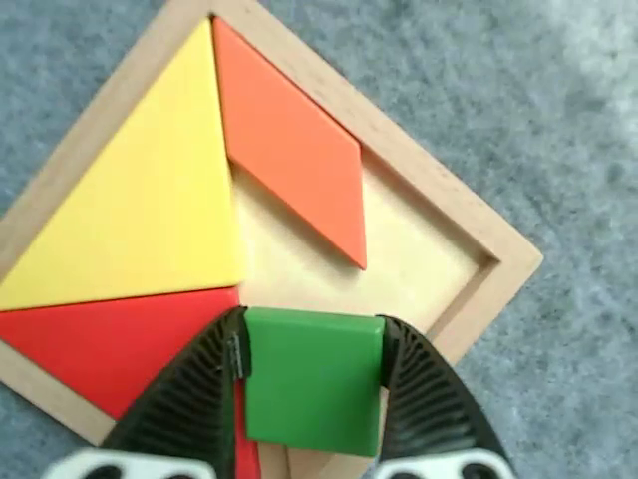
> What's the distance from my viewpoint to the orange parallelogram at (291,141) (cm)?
11.9 centimeters
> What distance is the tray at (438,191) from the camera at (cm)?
12.5 centimeters
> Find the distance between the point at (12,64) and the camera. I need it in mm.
121 millimeters
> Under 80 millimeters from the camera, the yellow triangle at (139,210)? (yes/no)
no
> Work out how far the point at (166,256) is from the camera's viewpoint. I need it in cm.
12.0 centimeters
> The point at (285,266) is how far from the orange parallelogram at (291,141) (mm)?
36 millimeters
